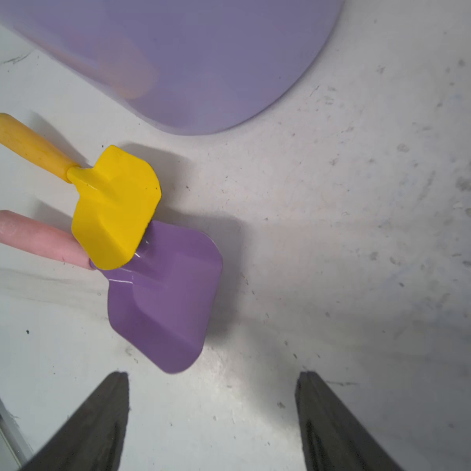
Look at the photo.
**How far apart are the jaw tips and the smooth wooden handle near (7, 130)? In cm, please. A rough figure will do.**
About 26cm straight-line.

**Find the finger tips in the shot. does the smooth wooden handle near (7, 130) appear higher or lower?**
The smooth wooden handle near (7, 130) is higher in the shot.

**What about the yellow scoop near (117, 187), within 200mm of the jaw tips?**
yes

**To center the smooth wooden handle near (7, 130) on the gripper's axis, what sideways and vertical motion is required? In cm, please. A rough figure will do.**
The gripper should go 18cm left and 6cm up.

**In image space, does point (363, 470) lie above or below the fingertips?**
Point (363, 470) appears below the fingertips in the picture.

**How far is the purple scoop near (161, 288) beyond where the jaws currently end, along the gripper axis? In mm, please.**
70mm ahead.

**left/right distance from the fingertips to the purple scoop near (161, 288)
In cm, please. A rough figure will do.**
Roughly 3cm left for the purple scoop near (161, 288).

